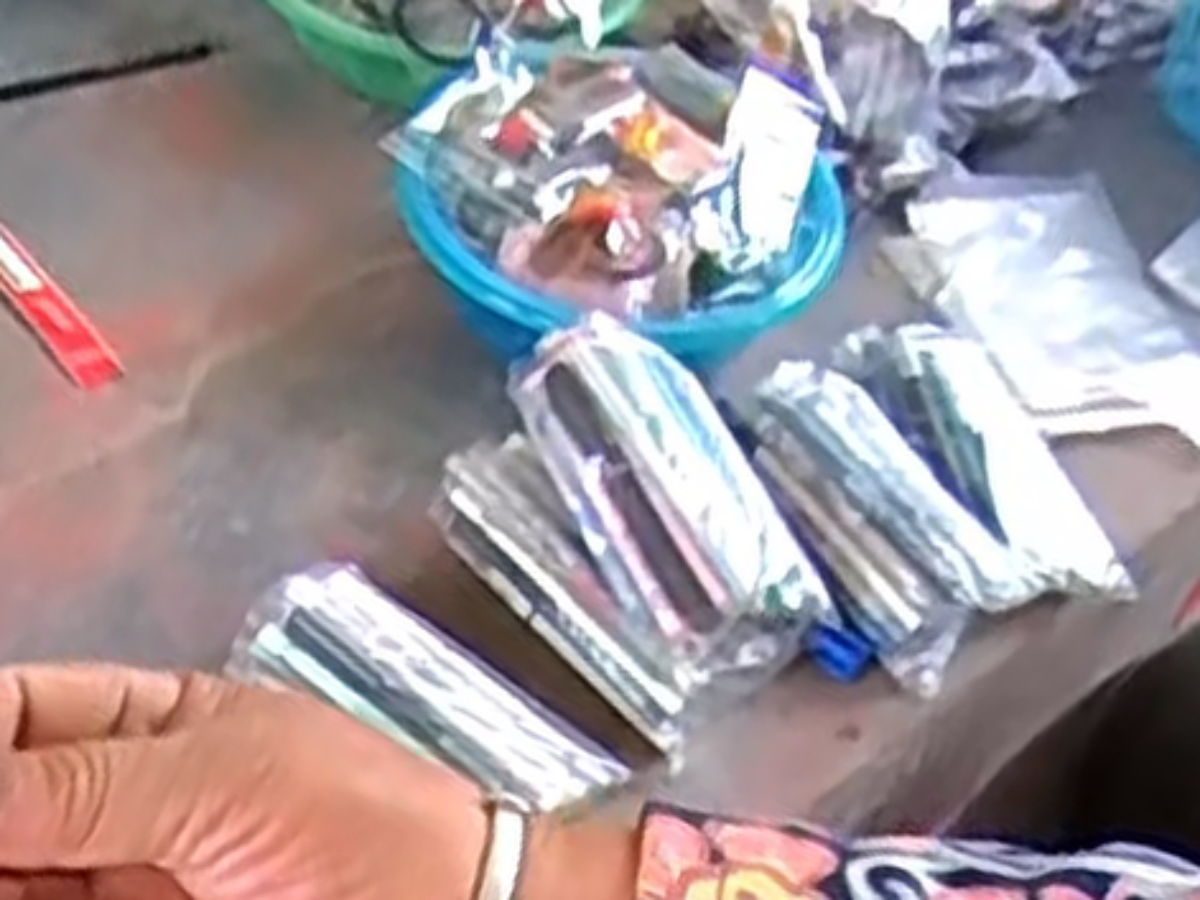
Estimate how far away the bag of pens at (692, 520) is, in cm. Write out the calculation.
Endpoints: (559, 330), (768, 674)
Physical size ≈ 18.2 cm
Apparent size = sqrt((768 - 559)^2 + (674 - 330)^2) = 403 px
Focal length ≈ 1870 px
Distance from the camera = focal length * physical size / apparent size = 1870 * 18.2 / 403 = 84.5 cm
